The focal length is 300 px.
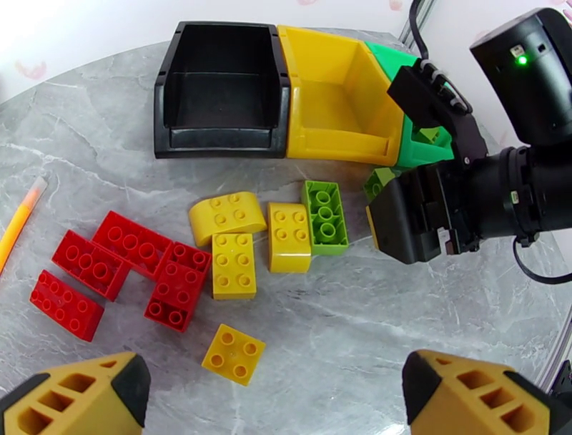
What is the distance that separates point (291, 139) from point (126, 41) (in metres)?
0.333

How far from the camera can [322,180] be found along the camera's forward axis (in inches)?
11.84

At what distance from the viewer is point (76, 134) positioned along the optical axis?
27.6 cm

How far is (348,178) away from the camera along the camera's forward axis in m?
0.309

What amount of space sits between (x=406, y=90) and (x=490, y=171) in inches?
3.46

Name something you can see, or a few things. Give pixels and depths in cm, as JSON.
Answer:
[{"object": "black bin", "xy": [218, 140], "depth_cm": 25.5}, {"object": "lone yellow brick", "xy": [230, 354], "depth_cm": 17.3}, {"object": "long green brick", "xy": [324, 216], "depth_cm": 26.4}, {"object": "grey tabletop", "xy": [357, 321], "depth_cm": 23.8}]

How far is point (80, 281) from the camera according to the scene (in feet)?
0.625

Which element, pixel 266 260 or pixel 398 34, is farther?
pixel 398 34

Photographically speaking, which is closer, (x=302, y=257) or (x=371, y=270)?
(x=302, y=257)

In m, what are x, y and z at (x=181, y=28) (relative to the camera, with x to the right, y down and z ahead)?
(-0.110, -0.224, 0.275)

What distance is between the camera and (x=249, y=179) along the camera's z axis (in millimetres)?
286

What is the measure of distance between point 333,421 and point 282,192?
0.210 metres

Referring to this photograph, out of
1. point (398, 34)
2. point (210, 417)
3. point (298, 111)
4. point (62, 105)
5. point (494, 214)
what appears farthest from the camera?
point (398, 34)

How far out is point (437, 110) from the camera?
0.178 metres

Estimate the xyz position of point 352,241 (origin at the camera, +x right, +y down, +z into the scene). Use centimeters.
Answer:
(7.0, 1.6, 27.4)

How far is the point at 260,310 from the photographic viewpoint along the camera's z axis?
229 mm

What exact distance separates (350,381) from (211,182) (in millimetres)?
214

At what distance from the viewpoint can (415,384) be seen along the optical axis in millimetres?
80
